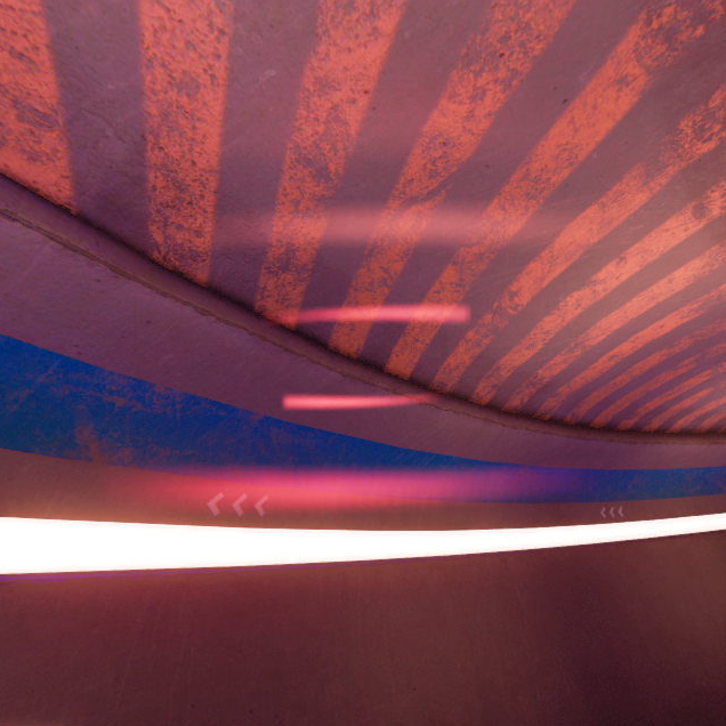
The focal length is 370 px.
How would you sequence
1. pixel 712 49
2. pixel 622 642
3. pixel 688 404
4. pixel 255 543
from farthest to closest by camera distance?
pixel 688 404, pixel 622 642, pixel 255 543, pixel 712 49

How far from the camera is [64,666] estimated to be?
17.0ft

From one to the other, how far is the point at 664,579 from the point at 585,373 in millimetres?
11630

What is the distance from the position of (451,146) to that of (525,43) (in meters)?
1.28

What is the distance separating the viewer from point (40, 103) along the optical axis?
3982mm

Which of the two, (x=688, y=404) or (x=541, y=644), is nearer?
(x=541, y=644)

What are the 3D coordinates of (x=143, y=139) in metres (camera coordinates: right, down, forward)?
(-2.67, -2.71, 4.45)

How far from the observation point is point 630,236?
681cm

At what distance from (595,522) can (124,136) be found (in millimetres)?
19459

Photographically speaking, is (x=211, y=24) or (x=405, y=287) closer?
(x=211, y=24)

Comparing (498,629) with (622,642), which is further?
(622,642)

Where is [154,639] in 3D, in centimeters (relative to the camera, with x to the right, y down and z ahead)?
(-347, 461, 607)

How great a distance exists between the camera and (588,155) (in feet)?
17.6

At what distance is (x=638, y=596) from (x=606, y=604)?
199cm

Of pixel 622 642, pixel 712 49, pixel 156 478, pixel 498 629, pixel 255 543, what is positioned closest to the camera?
pixel 712 49

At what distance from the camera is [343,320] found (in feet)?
24.7

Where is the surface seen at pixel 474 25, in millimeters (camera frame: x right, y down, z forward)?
(1216, -3692, 4011)

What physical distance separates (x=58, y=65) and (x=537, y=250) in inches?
285

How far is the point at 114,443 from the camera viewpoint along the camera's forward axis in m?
6.15

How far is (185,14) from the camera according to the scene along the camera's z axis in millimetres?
3667

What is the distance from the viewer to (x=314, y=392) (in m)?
7.86

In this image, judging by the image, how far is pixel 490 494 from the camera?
13019 mm

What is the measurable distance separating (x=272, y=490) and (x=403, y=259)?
5.75m
